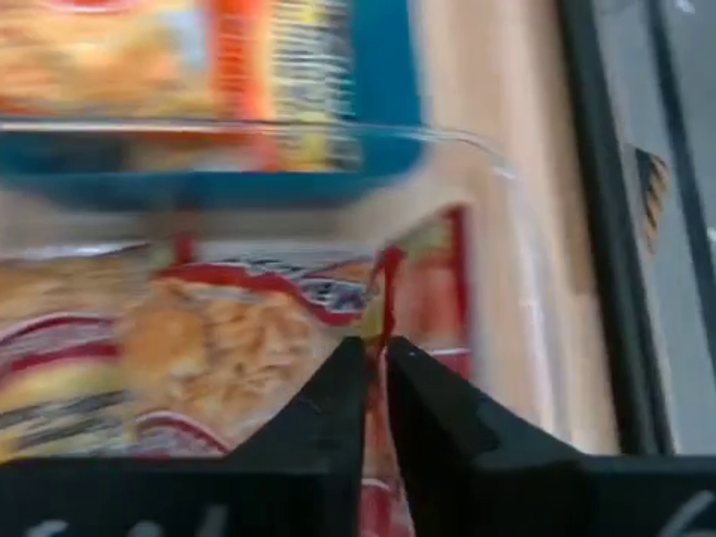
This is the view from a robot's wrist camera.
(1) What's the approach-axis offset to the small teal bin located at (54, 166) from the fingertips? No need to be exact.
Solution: 0.09 m.
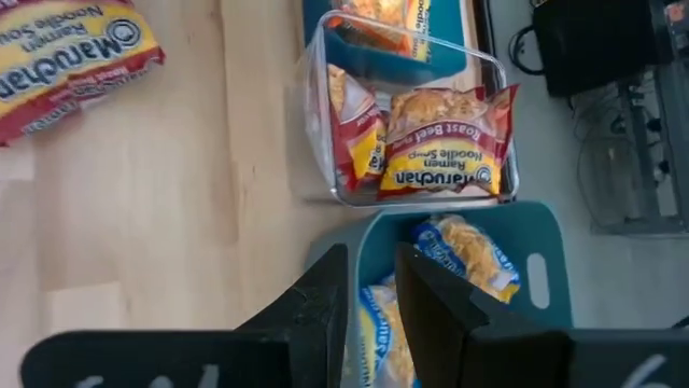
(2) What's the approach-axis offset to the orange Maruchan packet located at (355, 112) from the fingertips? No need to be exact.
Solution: 0.20 m.
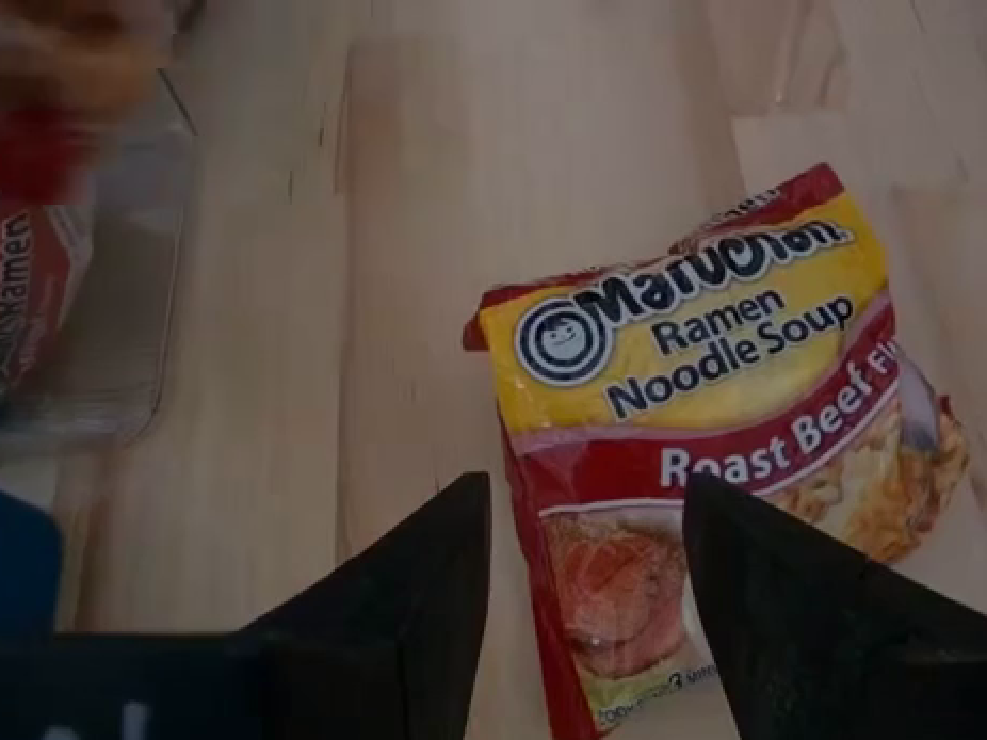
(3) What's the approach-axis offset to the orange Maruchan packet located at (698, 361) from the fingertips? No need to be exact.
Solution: 0.06 m.
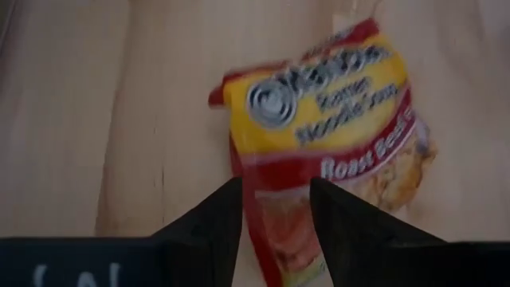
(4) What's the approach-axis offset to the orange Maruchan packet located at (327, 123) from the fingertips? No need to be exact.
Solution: 0.02 m.
